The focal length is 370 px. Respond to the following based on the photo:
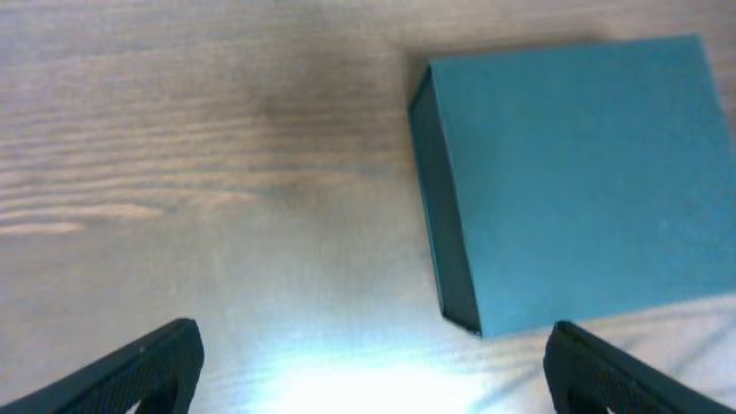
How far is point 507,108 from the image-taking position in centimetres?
24.4

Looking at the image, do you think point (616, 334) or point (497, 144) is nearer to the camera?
point (497, 144)

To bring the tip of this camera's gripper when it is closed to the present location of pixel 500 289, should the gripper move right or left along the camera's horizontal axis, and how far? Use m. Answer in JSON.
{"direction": "right", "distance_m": 0.080}

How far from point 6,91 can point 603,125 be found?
1.484ft

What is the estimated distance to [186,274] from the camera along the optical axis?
28.9 centimetres

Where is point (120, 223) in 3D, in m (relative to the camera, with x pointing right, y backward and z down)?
(-0.196, -0.289, 0.013)

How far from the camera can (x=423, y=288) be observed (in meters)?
0.30

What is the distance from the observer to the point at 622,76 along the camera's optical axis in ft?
0.84

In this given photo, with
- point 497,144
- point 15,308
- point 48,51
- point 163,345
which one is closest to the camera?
point 163,345

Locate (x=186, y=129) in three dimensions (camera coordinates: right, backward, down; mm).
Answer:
(-151, -305, -64)

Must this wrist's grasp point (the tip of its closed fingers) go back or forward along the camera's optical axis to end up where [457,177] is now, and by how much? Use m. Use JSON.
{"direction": "forward", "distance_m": 0.139}

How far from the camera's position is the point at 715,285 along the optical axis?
0.24 metres

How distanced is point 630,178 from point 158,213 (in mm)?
344

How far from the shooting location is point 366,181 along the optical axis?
31.3cm

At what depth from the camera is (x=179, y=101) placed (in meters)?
0.31

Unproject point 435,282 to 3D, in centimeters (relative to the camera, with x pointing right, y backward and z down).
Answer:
(5.3, -30.6, 6.1)

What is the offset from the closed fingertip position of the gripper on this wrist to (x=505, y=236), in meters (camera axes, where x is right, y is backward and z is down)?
(0.084, -0.136, -0.016)

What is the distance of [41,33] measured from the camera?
0.31 metres

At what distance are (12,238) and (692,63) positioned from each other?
20.29 inches

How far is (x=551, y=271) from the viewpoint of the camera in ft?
0.76

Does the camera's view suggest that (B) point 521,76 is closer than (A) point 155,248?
Yes

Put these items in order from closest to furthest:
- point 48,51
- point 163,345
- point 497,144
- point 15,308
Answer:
1. point 163,345
2. point 497,144
3. point 15,308
4. point 48,51

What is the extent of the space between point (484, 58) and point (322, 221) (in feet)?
0.56

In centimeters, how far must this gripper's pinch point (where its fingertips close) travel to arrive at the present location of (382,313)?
21.0

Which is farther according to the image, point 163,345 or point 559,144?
point 559,144
